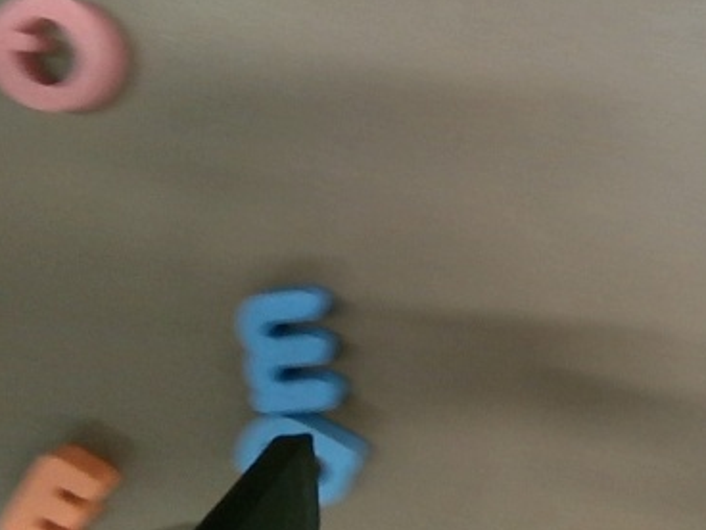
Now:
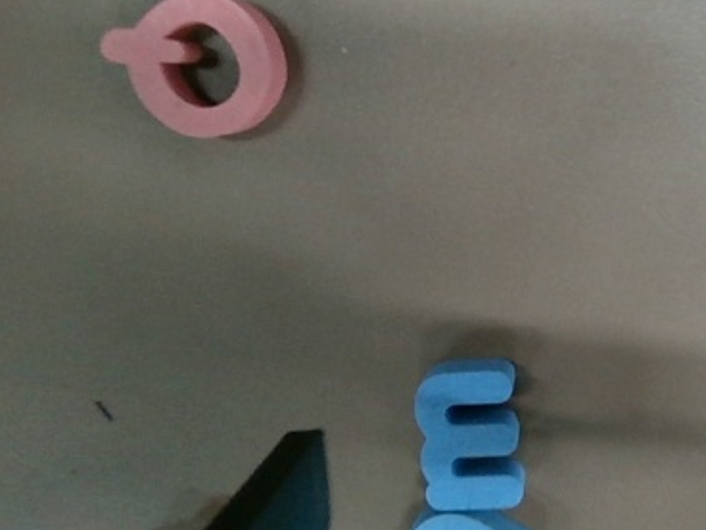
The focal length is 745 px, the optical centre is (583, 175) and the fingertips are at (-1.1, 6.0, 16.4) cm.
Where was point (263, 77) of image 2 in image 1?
[100, 62]
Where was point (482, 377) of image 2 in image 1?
[296, 299]
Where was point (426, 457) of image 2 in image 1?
[249, 368]
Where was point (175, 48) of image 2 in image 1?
[24, 39]
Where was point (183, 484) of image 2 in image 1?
[54, 412]
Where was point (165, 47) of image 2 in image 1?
[16, 38]
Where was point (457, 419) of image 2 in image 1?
[275, 334]
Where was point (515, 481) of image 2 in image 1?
[331, 387]
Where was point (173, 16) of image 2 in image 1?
[23, 13]
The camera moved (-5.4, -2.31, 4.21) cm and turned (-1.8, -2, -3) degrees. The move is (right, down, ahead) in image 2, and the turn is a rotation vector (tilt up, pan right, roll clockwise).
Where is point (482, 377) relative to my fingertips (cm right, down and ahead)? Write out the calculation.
Same point in image 1: (296, 299)
Lens distortion: small
With the camera's turn undone = (296, 299) rotated by (1.8, 2, 3) degrees = (321, 259)
Parallax in x = 321 - 482 = -161 px
Pixels from centre = 321 - 583 = -262 px
Depth = (focal length * move right - pixels from centre * move ahead) / parallax = (745 * (-5.4) - (-262) * 4.21) / (-161) = (-4023 - (-1103.02)) / (-161) = -2919.98 / (-161) = 18.1 cm
Right of the camera = (x - centre x) * depth / focal length = (482 - 583) * 18.1 / 745 = -2.5 cm
Down from the camera = (y - centre y) * depth / focal length = (377 - 175) * 18.1 / 745 = 4.9 cm
Offset = (right, down, depth) - fingertips = (-2.5, 4.9, 18.1) - (-1.1, 6.0, 16.4) = (-1.4, -1.1, 1.7) cm
Would the fingertips close on that exact spot? no
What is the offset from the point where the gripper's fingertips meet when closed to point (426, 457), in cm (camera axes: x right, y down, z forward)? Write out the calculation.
Same point in image 1: (249, 368)
Lens distortion: small
With the camera's turn undone = (249, 368) rotated by (1.8, 2, 3) degrees = (273, 324)
Parallax in x = 273 - 426 = -153 px
Pixels from centre = 273 - 583 = -310 px
Depth = (focal length * move right - pixels from centre * move ahead) / parallax = (745 * (-5.4) - (-310) * 4.21) / (-153) = (-4023 - (-1305.1)) / (-153) = -2717.9 / (-153) = 17.8 cm
Right of the camera = (x - centre x) * depth / focal length = (426 - 583) * 17.8 / 745 = -3.8 cm
Down from the camera = (y - centre y) * depth / focal length = (457 - 175) * 17.8 / 745 = 6.7 cm
Offset = (right, down, depth) - fingertips = (-3.8, 6.7, 17.8) - (-1.1, 6.0, 16.4) = (-2.7, 0.7, 1.4) cm
Would the fingertips close on that exact spot? maybe
